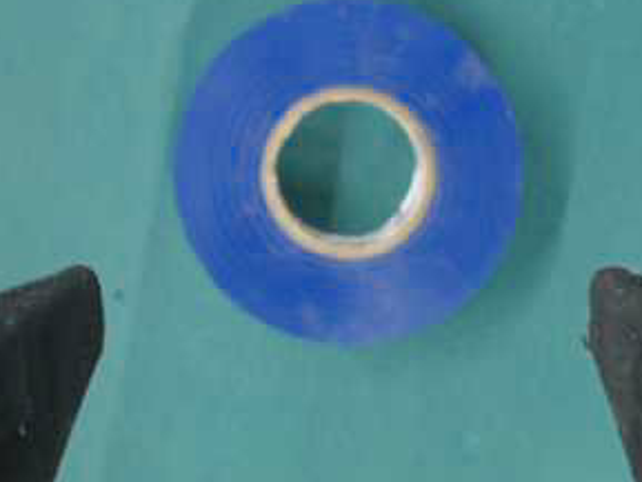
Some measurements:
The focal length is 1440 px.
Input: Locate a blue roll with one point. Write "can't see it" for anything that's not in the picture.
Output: column 347, row 167
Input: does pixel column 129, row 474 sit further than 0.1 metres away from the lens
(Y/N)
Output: Y
